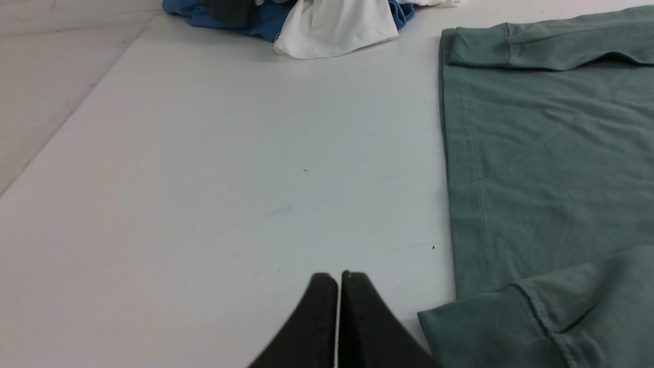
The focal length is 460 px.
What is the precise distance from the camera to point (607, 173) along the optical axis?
0.33 m

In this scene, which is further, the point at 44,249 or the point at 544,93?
the point at 544,93

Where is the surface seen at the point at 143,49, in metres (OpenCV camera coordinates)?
(-0.252, -0.191, 0.630)

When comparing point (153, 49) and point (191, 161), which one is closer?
point (191, 161)

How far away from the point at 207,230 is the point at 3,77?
0.48 meters

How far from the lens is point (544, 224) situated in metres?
0.30

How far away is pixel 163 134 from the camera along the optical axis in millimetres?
447

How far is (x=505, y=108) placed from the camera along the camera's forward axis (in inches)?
16.05

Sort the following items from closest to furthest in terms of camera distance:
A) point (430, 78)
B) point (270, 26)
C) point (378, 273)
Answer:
point (378, 273), point (430, 78), point (270, 26)

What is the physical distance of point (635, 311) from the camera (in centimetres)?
22.2

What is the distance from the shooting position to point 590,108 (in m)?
0.39

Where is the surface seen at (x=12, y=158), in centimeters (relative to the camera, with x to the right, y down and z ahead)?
(-30.5, -3.0, 44.7)

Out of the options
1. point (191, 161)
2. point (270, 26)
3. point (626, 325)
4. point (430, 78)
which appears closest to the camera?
point (626, 325)

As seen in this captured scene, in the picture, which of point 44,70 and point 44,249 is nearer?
point 44,249

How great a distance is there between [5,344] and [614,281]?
347 mm

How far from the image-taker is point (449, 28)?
0.56 meters

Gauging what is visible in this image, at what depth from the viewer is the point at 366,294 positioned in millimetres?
101

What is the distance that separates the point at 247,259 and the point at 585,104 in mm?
311

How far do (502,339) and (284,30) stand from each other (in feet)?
1.43

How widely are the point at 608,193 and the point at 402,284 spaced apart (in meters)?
0.16

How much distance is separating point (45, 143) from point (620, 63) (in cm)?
56.4

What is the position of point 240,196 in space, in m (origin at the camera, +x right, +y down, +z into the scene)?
(-0.068, 0.005, 0.359)

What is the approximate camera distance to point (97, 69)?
0.60m
